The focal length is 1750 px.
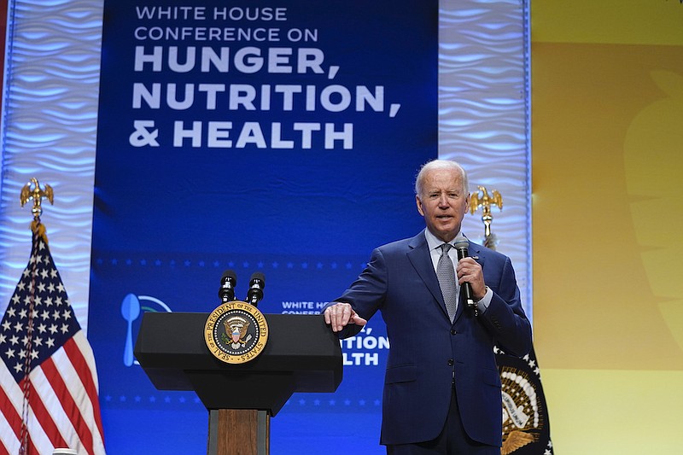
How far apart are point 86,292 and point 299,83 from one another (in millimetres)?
1776

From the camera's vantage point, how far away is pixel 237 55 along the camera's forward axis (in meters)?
10.4

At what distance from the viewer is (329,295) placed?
9.83 metres

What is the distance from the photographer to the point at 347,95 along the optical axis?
10.3 m

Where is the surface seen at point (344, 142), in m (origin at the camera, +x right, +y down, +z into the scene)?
(0.02, -0.50, 10.19)

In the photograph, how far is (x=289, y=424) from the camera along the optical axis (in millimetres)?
9562

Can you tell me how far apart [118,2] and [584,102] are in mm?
2832

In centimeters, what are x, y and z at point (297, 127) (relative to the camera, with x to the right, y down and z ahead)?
(-26, -58, 1020)

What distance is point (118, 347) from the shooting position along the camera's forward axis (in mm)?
9641

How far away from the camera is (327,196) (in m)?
10.1

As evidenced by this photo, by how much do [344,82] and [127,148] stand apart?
133 cm

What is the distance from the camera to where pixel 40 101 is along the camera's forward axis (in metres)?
10.2

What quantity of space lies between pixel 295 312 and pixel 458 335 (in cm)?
460

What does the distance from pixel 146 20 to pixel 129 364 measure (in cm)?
213

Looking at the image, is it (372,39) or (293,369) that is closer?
(293,369)

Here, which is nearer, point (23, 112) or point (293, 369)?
point (293, 369)

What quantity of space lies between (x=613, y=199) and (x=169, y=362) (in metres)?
5.79

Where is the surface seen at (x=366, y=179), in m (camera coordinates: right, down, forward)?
(0.15, -0.28, 10.09)

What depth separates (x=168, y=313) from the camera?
188 inches

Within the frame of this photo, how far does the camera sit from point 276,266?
389 inches

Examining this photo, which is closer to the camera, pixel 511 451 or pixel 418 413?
pixel 418 413
